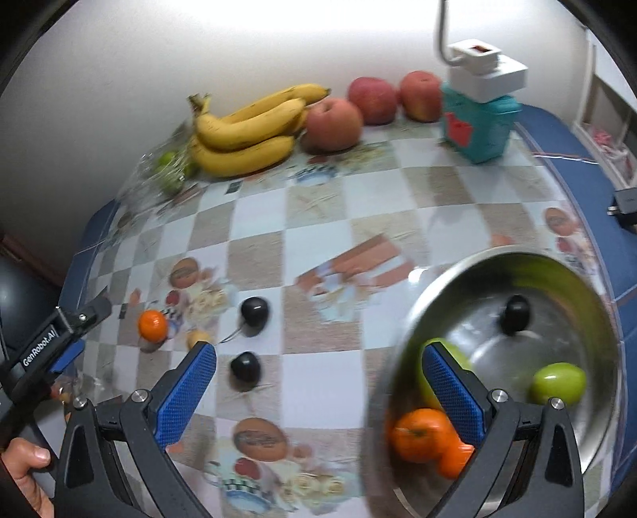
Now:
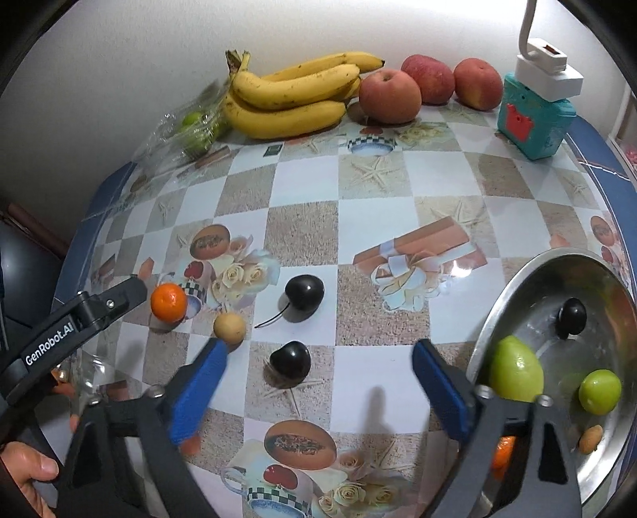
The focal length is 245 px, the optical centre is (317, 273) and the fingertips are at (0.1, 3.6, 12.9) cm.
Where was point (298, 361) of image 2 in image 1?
[251, 368]
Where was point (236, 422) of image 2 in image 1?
[209, 422]
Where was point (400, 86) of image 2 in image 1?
[338, 115]
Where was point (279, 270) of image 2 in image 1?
[237, 294]
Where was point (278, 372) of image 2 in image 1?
[238, 378]
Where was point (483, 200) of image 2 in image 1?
[417, 213]
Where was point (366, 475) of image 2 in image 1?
[317, 467]
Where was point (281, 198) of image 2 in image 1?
[239, 232]
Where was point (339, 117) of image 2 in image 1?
[288, 151]
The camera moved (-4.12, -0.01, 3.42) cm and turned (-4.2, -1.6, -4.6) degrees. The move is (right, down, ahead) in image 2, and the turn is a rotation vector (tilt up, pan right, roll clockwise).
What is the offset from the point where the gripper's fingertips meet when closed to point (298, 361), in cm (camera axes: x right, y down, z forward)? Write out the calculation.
In image 1: (251, 368)
Lens distortion: too large to triangulate
Depth: about 14.9 cm
Right of the camera: about -1.2 cm
Down from the camera: about 5.6 cm
From the fingertips = (right, down, depth) - fingertips = (-1.2, 5.6, 14.9) - (0.1, 3.6, 12.9) = (-1.3, 2.0, 2.0) cm
Would the fingertips close on that exact spot? no
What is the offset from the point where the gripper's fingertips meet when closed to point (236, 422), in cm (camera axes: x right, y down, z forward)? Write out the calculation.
In image 1: (209, 422)
Lens distortion: too large to triangulate
Depth: about 15.8 cm
Right of the camera: about -6.3 cm
Down from the camera: about 11.6 cm
From the fingertips = (right, down, depth) - fingertips = (-6.3, 11.6, 15.8) - (0.1, 3.6, 12.9) = (-6.4, 8.0, 2.9) cm
Would the fingertips close on that exact spot? no
